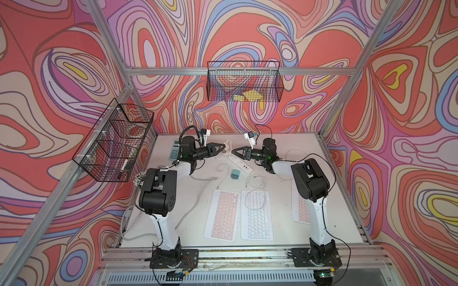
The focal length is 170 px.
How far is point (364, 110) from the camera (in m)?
0.868
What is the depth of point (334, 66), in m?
0.920
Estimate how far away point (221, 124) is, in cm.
121.6
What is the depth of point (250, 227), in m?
0.833
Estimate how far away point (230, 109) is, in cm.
112.8
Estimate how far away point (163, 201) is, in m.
0.519
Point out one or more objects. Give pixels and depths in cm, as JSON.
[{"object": "teal USB charger", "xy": [235, 174], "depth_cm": 99.9}, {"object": "yellow sticky notes", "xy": [251, 95], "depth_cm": 93.3}]
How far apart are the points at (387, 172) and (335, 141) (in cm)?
40.4
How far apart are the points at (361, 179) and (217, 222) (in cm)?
76.0
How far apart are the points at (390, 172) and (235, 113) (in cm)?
83.6
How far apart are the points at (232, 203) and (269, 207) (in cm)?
18.8
